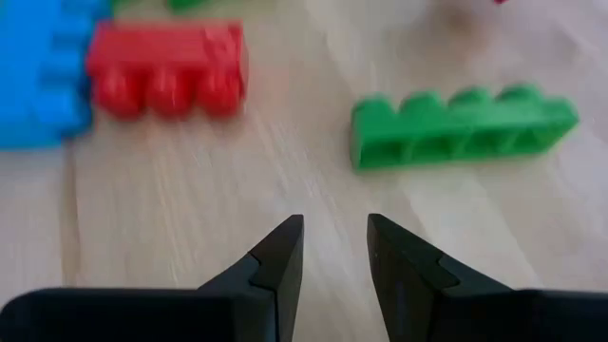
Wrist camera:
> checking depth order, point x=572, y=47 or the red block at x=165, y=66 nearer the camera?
the red block at x=165, y=66
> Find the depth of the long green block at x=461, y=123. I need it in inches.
approximately 6.8 in
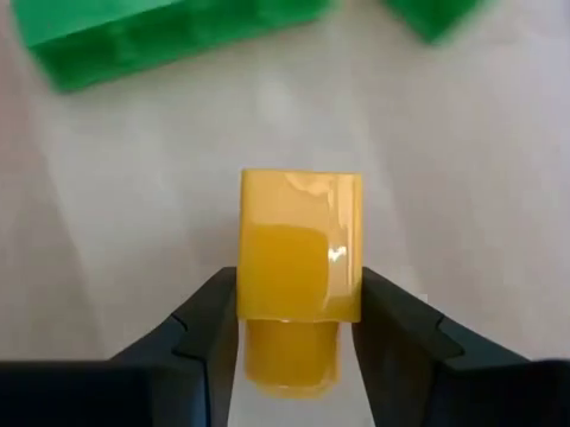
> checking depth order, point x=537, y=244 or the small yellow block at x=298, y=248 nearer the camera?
the small yellow block at x=298, y=248
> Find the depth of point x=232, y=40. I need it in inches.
approximately 6.8 in
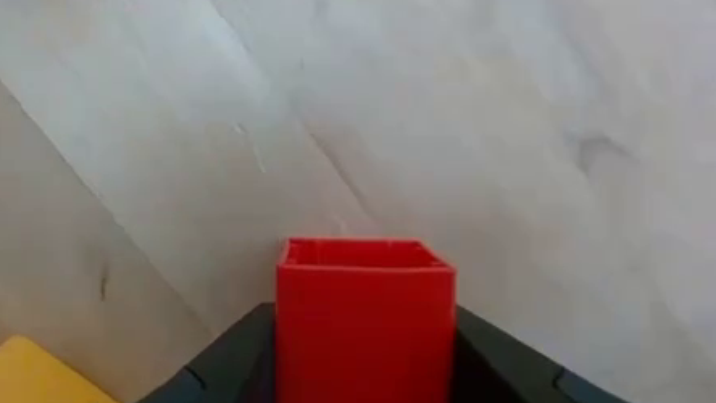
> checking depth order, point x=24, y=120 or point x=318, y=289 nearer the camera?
point x=318, y=289
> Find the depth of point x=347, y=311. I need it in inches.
approximately 3.4 in
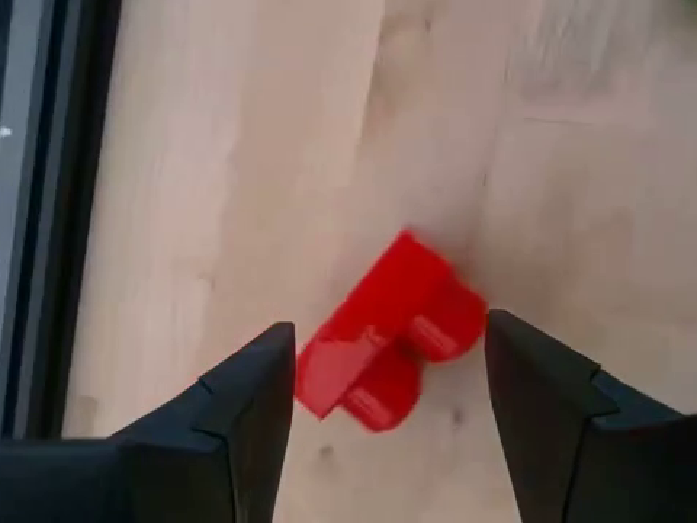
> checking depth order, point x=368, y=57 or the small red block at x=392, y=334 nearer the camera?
the small red block at x=392, y=334
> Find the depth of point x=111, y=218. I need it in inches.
approximately 6.8 in
